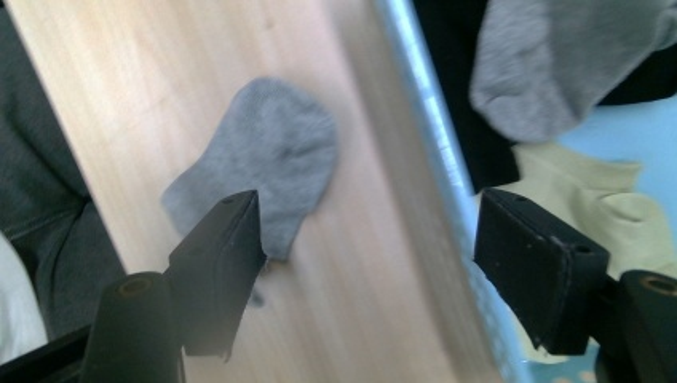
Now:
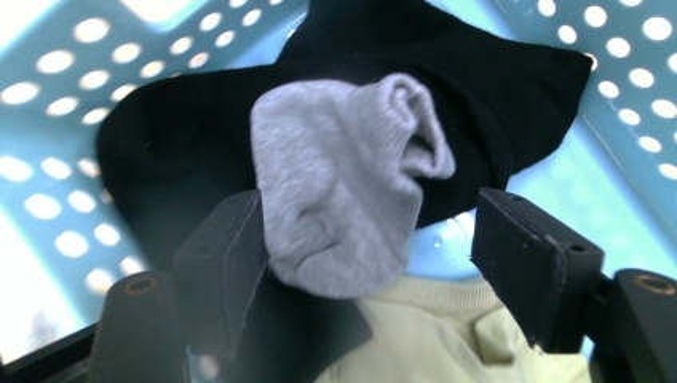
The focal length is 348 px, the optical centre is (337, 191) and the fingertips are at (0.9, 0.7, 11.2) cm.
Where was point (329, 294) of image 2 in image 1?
[506, 131]
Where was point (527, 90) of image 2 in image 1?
out of view
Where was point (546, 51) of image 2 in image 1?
out of view
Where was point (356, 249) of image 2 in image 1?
[531, 107]
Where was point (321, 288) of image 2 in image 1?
[500, 124]
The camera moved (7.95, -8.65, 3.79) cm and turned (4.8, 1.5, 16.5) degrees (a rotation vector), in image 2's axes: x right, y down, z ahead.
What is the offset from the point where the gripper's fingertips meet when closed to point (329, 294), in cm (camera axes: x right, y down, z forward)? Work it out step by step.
Same point in image 1: (506, 131)
Lens distortion: small
Without the rotation = (506, 131) rotated by (-4.8, -1.5, -16.5) degrees = (473, 118)
Disparity in y = 118 - 294 = -176 px
Pixels from centre = 118 - 191 = -73 px
Depth = (focal length · move down - pixels from centre · move ahead) / disparity = (348 · (-8.65) - (-73) · 3.79) / (-176) = (-3010.2 - (-276.67)) / (-176) = -2733.53 / (-176) = 15.5 cm
Right of the camera = (x - centre x) · depth / focal length = (329 - 337) · 15.5 / 348 = -0.4 cm
Down from the camera = (y - centre y) · depth / focal length = (294 - 191) · 15.5 / 348 = 4.6 cm
Offset = (right, down, depth) - fingertips = (-0.4, 4.6, 15.5) - (0.9, 0.7, 11.2) = (-1.3, 3.9, 4.3) cm
If I closed now, would that point be between the fingertips? no
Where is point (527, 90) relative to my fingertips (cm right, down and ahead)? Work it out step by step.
Same point in image 1: out of view, so can't triangulate
Depth ≈ 15.2 cm
Right of the camera = (x - centre x) · depth / focal length = (527 - 337) · 15.2 / 348 = 8.3 cm
Down from the camera = (y - centre y) · depth / focal length = (90 - 191) · 15.2 / 348 = -4.4 cm
Offset = (right, down, depth) - fingertips = (8.3, -4.4, 15.2) - (0.9, 0.7, 11.2) = (7.4, -5.1, 4.0) cm
If I closed now, would that point be between the fingertips? no
